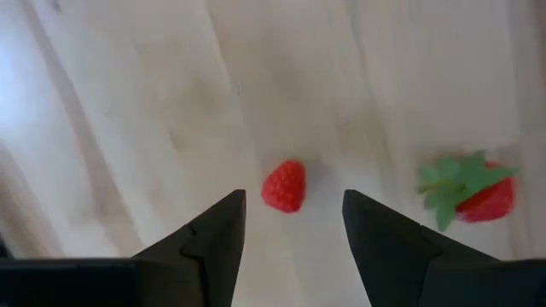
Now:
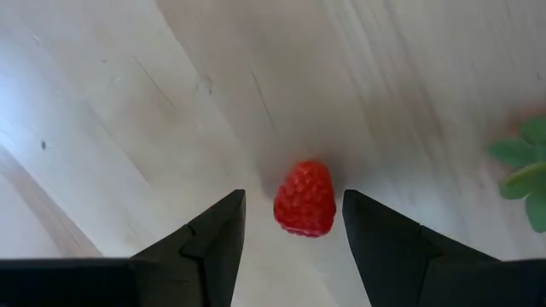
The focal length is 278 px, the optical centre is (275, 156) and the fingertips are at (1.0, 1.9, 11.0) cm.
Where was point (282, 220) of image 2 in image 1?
[267, 199]
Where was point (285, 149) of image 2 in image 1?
[280, 146]
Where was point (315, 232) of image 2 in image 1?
[291, 208]
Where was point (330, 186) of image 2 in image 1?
[303, 178]
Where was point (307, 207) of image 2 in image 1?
[285, 191]
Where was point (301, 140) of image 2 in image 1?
[292, 141]
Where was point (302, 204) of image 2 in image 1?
[282, 189]
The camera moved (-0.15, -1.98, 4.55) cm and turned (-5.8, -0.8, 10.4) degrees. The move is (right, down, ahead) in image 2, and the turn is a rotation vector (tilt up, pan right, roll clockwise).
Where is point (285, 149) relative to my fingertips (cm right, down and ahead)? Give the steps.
In image 1: (280, 146)
Lens distortion: small
Without the rotation = (280, 146) rotated by (5.8, 0.8, -10.4) degrees = (279, 117)
Disparity in y = 117 − 149 = -32 px
Pixels from centre = 117 − 156 = -39 px
Depth = (focal length × move down − pixels from centre × move ahead) / disparity = (278 × (-1.98) − (-39) × 4.55) / (-32) = (-550.44 − (-177.45)) / (-32) = -372.99 / (-32) = 11.7 cm
Right of the camera = (x − centre x) × depth / focal length = (285 − 275) × 11.7 / 278 = 0.4 cm
Down from the camera = (y − centre y) × depth / focal length = (149 − 156) × 11.7 / 278 = -0.3 cm
Offset = (right, down, depth) − fingertips = (0.4, -0.3, 11.7) − (1.0, 1.9, 11.0) = (-0.6, -2.2, 0.7) cm
Between the fingers? no
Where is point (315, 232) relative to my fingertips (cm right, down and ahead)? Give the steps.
In image 1: (291, 208)
Lens distortion: small
Without the rotation = (291, 208) rotated by (5.8, 0.8, -10.4) degrees = (301, 175)
Disparity in y = 175 − 232 = -57 px
Pixels from centre = 175 − 156 = 19 px
Depth = (focal length × move down − pixels from centre × move ahead) / disparity = (278 × (-1.98) − 19 × 4.55) / (-57) = (-550.44 − 86.45) / (-57) = -636.89 / (-57) = 11.2 cm
Right of the camera = (x − centre x) × depth / focal length = (315 − 275) × 11.2 / 278 = 1.6 cm
Down from the camera = (y − centre y) × depth / focal length = (232 − 156) × 11.2 / 278 = 3.1 cm
Offset = (right, down, depth) − fingertips = (1.6, 3.1, 11.2) − (1.0, 1.9, 11.0) = (0.6, 1.2, 0.2) cm
Between the fingers? maybe
